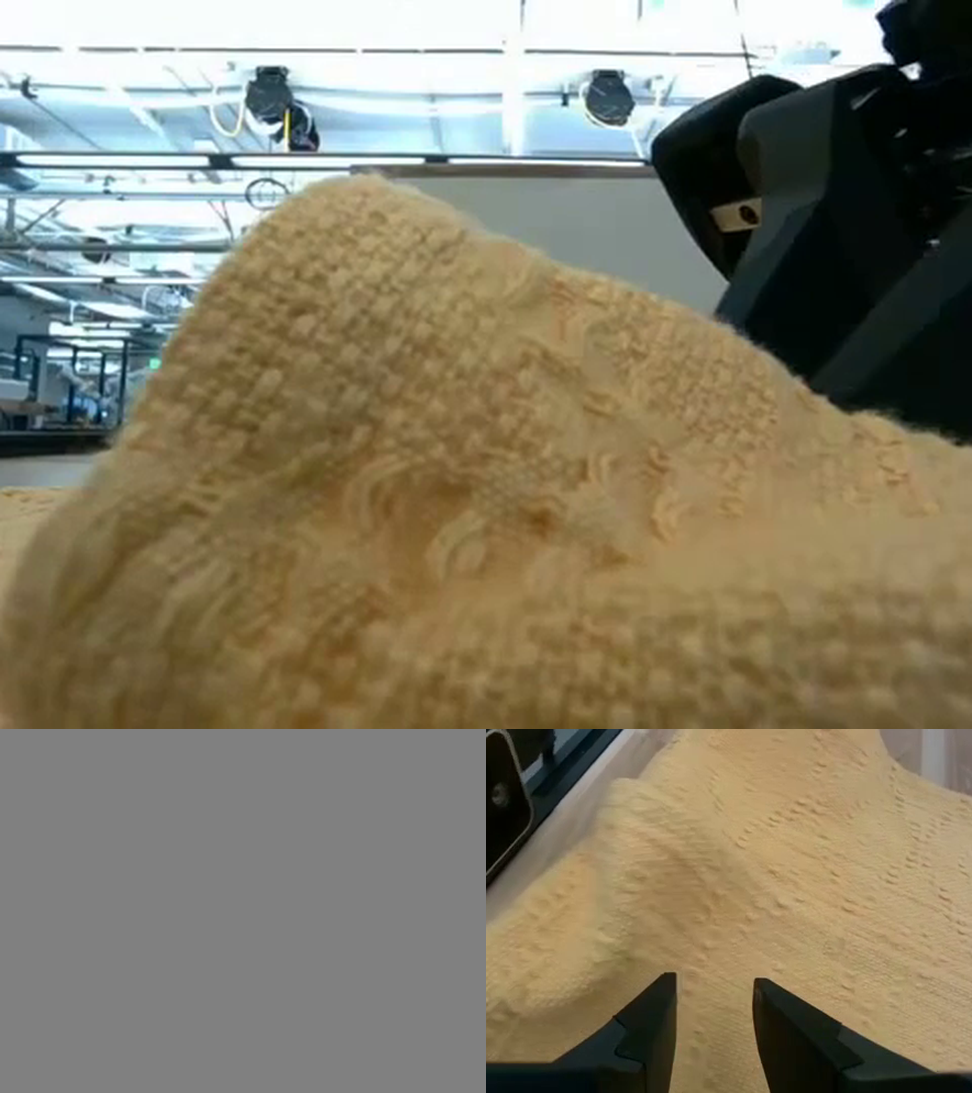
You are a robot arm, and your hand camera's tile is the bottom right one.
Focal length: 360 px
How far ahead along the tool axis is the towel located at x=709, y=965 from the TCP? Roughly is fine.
30 mm
